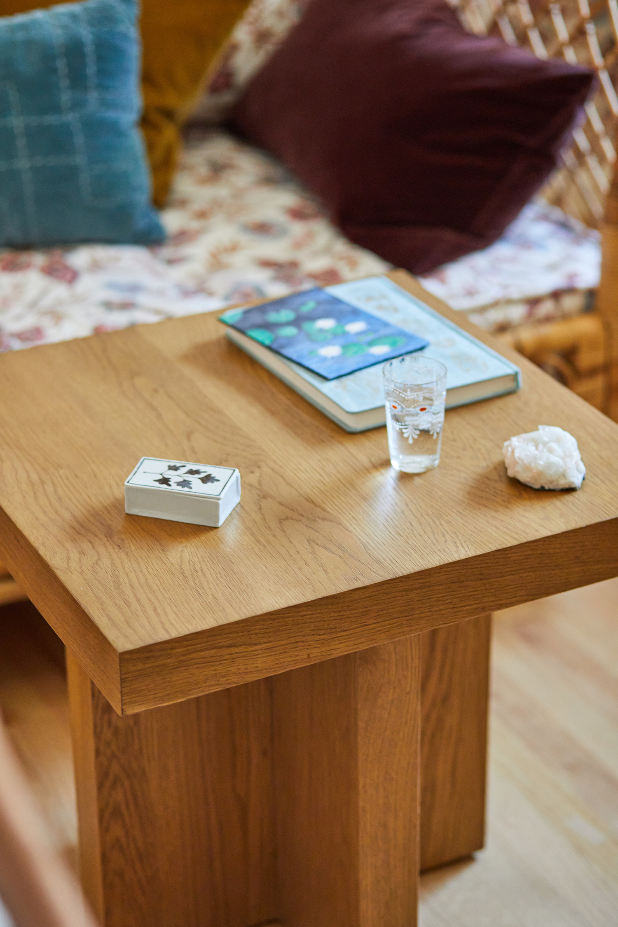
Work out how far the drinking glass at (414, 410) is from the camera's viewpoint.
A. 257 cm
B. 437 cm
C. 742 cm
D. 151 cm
D
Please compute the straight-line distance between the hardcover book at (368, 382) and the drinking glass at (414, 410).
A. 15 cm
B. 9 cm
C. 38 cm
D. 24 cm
A
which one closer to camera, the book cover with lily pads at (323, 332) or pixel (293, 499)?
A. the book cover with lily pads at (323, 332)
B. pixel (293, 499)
B
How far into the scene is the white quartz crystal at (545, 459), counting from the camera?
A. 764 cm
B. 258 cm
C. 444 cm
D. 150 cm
D
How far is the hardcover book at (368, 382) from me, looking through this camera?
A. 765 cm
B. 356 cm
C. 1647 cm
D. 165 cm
D
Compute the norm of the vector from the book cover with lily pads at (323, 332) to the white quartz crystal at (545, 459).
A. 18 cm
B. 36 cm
B
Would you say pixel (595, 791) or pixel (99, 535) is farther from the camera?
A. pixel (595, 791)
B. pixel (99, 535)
A
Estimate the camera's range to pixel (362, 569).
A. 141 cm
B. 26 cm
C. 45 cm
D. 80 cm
A
